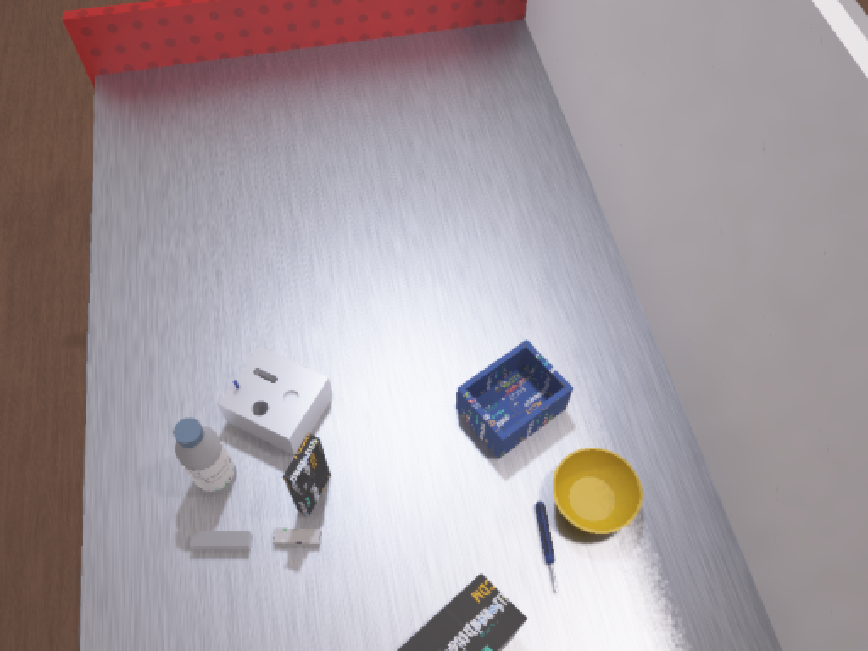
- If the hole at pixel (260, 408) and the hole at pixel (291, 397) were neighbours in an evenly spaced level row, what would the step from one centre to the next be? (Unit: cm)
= 4
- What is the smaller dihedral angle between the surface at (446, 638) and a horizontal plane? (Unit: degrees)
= 26
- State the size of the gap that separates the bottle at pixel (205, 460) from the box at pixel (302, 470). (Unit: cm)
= 9
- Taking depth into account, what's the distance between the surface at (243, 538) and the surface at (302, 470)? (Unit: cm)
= 13
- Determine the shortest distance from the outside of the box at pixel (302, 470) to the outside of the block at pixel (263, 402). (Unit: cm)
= 4
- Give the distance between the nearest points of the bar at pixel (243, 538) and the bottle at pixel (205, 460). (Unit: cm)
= 5
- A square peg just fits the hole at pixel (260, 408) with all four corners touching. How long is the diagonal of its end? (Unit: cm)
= 2
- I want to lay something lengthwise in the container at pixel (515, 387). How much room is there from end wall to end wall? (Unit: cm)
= 10
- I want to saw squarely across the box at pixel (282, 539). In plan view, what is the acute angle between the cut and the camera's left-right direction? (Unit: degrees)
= 89
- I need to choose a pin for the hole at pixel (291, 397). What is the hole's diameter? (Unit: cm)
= 2
